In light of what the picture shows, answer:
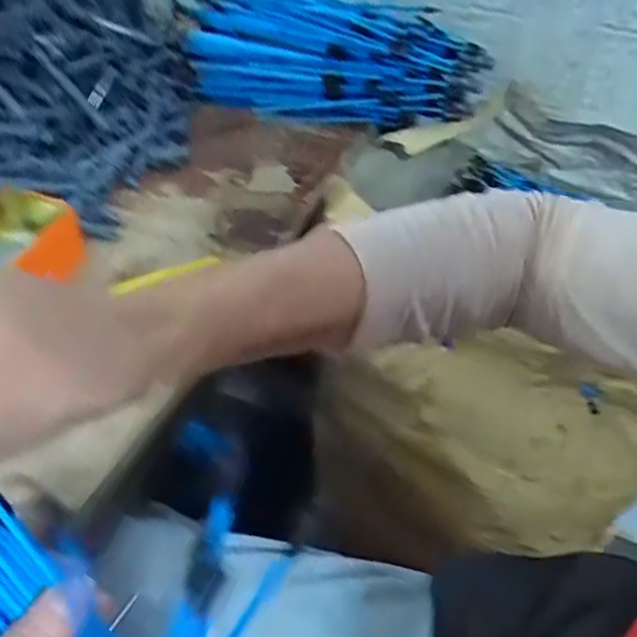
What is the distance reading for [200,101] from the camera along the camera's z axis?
70.4 cm

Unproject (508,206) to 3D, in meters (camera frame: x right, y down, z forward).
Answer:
(0.097, -0.057, 0.335)

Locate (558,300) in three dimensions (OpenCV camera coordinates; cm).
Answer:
(11.6, -0.9, 31.9)

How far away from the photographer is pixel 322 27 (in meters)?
0.621

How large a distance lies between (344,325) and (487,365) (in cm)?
29.6

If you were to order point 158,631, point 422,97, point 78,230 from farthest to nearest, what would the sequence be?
point 422,97 > point 78,230 > point 158,631

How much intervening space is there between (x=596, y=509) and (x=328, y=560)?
25.0cm

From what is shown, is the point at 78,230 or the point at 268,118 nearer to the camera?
the point at 78,230

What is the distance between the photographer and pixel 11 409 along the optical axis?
0.615 feet

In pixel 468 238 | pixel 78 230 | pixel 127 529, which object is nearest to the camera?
pixel 468 238

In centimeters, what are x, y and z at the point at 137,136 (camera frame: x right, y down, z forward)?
(-17.0, -17.1, 62.3)

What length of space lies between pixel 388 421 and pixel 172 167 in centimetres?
31.2

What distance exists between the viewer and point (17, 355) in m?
0.188

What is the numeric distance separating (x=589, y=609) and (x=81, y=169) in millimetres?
538

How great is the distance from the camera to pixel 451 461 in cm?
59.9

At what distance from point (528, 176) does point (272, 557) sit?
48.6cm

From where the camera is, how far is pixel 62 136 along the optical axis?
2.014ft

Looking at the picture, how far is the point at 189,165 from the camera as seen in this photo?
0.623 metres

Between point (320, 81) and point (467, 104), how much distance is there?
143 mm

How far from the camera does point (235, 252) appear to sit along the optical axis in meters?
0.551

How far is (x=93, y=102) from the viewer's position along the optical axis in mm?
633

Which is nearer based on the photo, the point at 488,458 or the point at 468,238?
the point at 468,238
